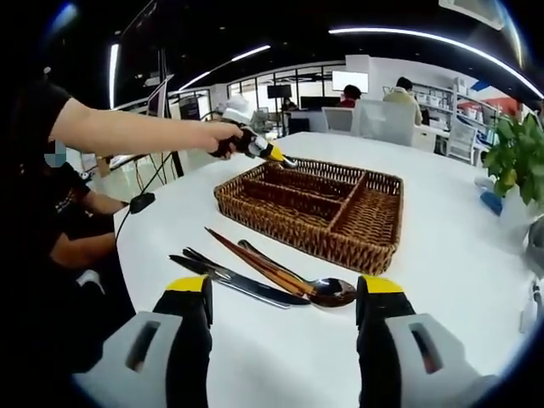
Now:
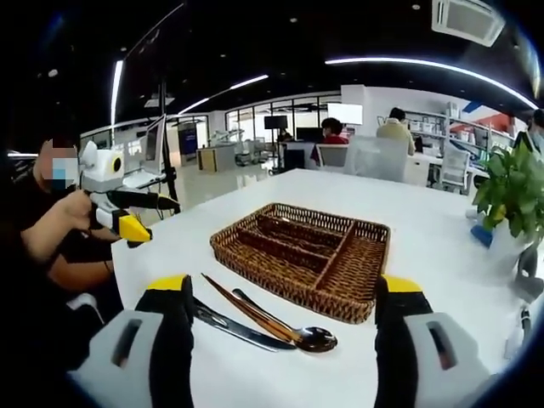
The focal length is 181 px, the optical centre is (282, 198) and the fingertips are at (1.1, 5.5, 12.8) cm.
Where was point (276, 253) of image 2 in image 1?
[285, 202]
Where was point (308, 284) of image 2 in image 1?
[322, 227]
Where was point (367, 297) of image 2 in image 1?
[384, 246]
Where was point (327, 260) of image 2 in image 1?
[340, 205]
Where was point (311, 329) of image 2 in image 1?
[327, 280]
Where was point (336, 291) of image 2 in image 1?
[350, 240]
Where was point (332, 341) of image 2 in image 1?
[350, 293]
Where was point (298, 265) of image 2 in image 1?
[309, 214]
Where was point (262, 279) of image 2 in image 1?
[270, 226]
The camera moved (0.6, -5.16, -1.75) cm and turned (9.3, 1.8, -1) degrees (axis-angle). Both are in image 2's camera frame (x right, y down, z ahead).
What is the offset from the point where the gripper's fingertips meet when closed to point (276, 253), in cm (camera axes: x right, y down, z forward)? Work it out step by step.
In image 1: (285, 202)
Lens distortion: too large to triangulate
Depth by eye ≈ 37.5 cm
Right of the camera ≈ -1.2 cm
Down from the camera ≈ 11.8 cm
Offset = (right, down, depth) − fingertips = (-1.2, 11.8, 37.5) − (1.1, 5.5, 12.8) = (-2.3, 6.3, 24.7) cm
Between the fingers? no
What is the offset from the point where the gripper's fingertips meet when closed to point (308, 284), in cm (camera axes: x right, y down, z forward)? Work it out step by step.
In image 1: (322, 227)
Lens distortion: too large to triangulate
Depth by eye ≈ 29.8 cm
Right of the camera ≈ 4.8 cm
Down from the camera ≈ 15.5 cm
Offset = (right, down, depth) − fingertips = (4.8, 15.5, 29.8) − (1.1, 5.5, 12.8) = (3.7, 10.0, 17.0) cm
Between the fingers? no
